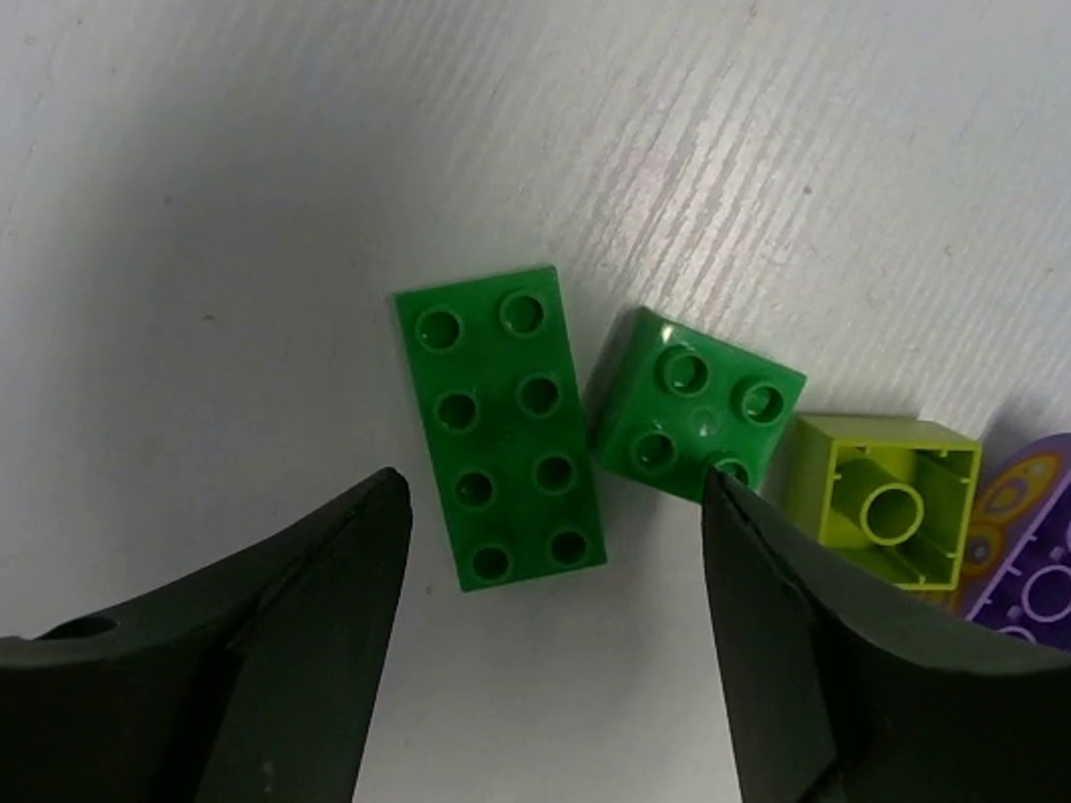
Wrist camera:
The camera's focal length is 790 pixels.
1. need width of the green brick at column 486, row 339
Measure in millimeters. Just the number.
32
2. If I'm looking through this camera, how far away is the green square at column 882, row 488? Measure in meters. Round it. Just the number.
0.16
